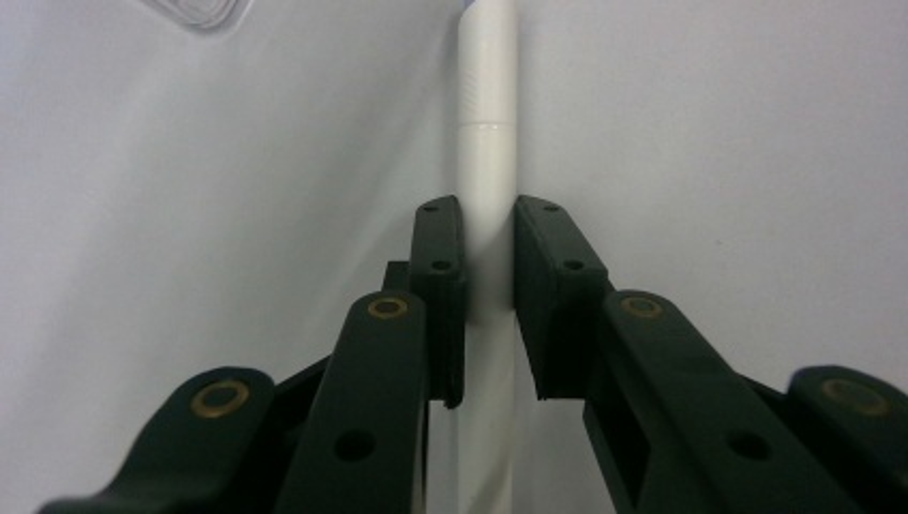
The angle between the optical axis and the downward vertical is 4 degrees.
